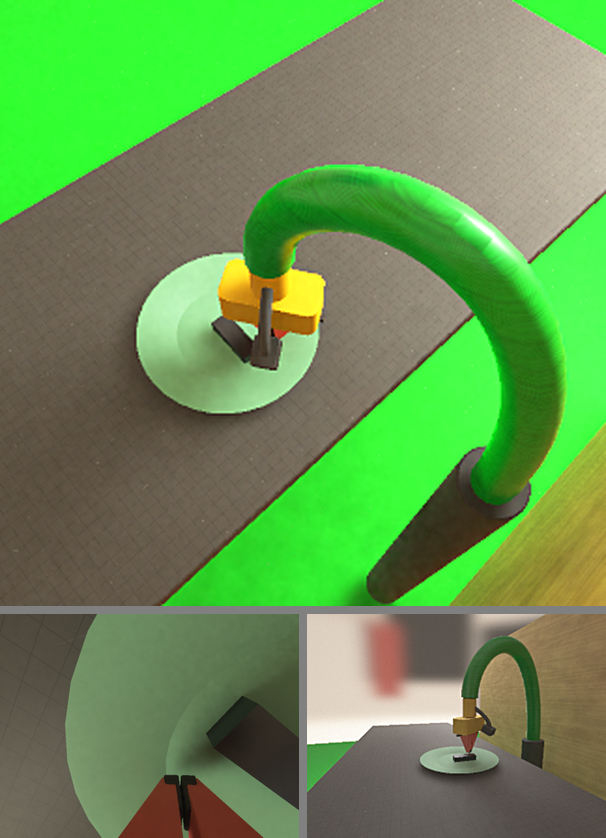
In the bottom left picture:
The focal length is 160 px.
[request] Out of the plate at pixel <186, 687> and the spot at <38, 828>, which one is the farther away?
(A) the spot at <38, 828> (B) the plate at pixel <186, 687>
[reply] A
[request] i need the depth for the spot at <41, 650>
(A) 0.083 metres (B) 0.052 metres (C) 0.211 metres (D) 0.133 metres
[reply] A
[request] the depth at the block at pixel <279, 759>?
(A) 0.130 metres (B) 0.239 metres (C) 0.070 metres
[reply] C
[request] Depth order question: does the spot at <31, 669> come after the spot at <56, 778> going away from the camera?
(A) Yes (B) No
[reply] B
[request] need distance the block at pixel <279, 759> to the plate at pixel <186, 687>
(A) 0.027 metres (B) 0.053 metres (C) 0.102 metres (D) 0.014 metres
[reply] B
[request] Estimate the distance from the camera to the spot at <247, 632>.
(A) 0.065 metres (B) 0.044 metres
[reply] A
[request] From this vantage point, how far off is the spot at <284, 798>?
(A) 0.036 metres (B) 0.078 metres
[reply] B
